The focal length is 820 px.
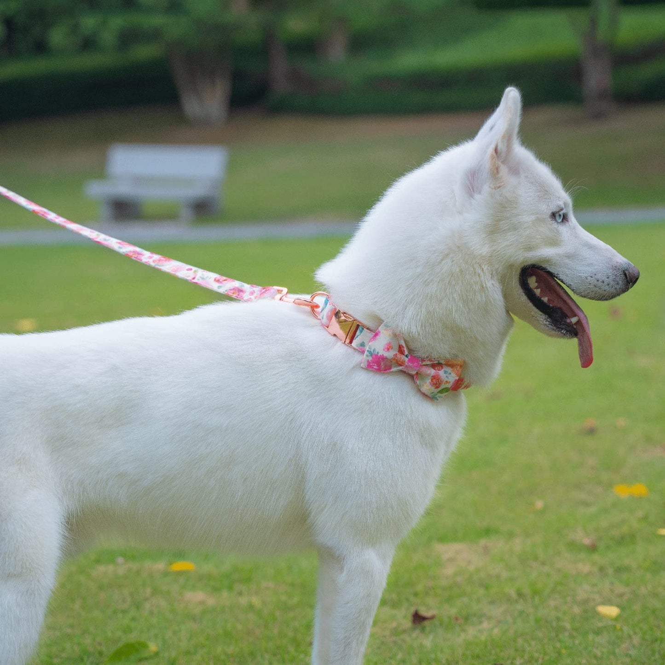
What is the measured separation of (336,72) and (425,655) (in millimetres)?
30764

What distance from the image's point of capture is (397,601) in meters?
3.54

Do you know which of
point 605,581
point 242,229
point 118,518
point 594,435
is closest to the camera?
point 118,518

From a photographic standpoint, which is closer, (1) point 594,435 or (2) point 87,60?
(1) point 594,435

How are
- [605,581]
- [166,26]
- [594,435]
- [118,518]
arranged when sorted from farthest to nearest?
[166,26] → [594,435] → [605,581] → [118,518]

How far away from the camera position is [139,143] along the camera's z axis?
90.7ft

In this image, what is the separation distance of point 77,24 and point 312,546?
88.8 feet

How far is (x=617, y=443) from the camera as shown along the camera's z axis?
5043 millimetres

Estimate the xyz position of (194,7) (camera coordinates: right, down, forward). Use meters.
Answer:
(-4.27, -10.10, 25.44)

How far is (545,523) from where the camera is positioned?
4.11 meters

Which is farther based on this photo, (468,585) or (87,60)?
(87,60)

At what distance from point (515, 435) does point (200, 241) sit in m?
8.68

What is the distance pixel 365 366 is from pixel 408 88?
30.3 m

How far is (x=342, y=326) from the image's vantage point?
2486 millimetres

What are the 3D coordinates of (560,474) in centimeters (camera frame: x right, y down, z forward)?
(131, 81, 470)

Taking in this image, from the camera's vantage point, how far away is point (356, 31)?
34281 mm

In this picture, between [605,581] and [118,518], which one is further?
[605,581]

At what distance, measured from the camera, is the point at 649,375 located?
20.5ft

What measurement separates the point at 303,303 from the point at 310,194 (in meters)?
17.3

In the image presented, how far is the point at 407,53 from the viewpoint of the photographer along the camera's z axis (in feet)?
108

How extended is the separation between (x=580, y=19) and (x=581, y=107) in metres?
2.97

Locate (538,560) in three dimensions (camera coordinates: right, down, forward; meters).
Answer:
(0.95, 1.06, 3.79)

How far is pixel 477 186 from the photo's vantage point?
235cm
